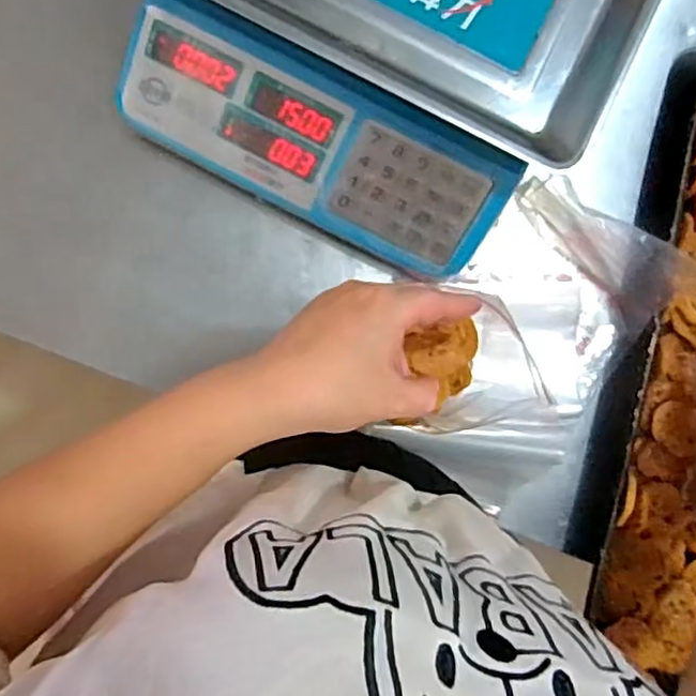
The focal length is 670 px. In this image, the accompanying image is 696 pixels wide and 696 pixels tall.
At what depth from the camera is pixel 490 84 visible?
1.655ft

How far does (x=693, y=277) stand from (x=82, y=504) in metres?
0.541

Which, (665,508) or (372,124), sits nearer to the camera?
(372,124)

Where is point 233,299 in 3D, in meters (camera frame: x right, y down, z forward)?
(-0.106, -0.048, 0.609)

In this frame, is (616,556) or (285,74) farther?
(616,556)

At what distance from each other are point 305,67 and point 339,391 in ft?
0.976

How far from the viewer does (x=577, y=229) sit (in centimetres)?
61.7

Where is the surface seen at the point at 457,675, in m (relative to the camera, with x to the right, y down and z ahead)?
(0.035, 0.105, 0.227)

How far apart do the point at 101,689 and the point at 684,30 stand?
0.714m

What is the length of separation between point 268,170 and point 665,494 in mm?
451

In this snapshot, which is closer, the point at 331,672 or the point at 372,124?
the point at 331,672

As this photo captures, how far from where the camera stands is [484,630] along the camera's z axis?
0.814 ft

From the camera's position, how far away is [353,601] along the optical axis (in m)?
0.228

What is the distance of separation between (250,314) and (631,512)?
14.82 inches

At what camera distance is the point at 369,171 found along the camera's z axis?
0.543 meters

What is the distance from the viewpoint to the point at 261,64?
517 millimetres

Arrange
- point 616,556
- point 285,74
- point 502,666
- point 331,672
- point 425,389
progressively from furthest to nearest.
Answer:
point 616,556 > point 285,74 > point 425,389 > point 502,666 > point 331,672

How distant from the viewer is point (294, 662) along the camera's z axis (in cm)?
20.7

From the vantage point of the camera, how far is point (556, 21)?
50.0cm

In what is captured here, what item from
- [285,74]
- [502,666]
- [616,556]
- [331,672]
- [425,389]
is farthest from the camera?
[616,556]

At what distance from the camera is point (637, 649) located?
0.614m

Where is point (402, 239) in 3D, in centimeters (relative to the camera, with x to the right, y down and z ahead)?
(4.5, -9.6, 56.7)

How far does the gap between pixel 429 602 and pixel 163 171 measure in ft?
1.523
